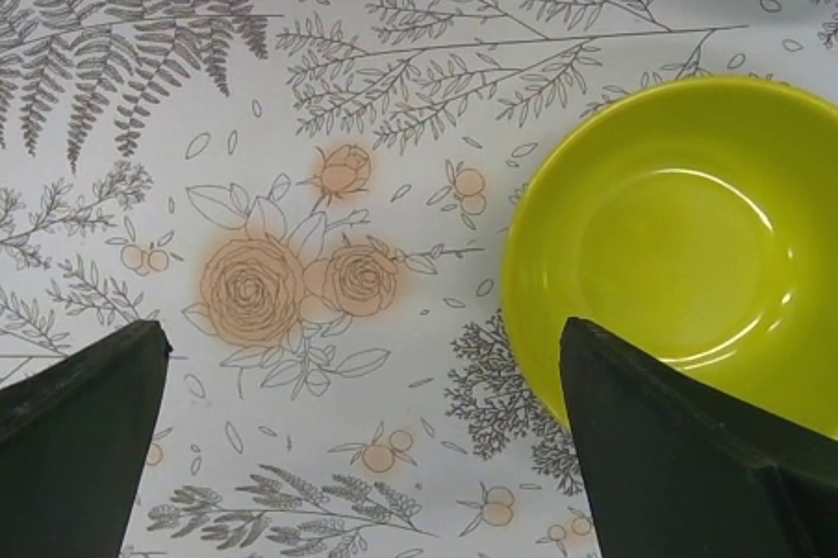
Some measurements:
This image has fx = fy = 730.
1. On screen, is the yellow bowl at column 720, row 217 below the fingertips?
No.
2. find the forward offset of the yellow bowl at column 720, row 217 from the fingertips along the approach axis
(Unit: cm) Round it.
8 cm.
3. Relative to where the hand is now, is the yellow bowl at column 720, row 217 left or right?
Right.
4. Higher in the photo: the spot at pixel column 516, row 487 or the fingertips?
The fingertips.
